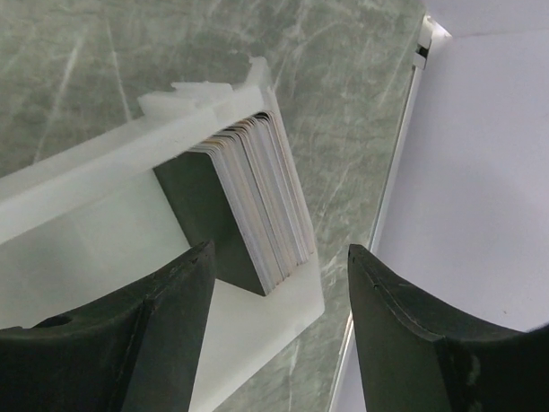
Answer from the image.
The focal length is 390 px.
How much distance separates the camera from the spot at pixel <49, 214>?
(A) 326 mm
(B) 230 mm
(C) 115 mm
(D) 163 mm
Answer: (C)
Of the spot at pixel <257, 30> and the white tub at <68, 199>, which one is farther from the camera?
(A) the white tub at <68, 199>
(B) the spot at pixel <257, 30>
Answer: (B)
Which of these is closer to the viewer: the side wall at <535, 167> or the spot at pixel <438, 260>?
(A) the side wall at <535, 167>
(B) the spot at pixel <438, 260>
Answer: (A)
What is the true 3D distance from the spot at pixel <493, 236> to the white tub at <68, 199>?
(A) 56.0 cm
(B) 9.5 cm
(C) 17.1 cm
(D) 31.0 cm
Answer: (D)
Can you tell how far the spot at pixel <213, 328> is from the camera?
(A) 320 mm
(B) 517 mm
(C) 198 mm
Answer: (C)
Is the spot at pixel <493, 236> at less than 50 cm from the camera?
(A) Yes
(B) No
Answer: (A)
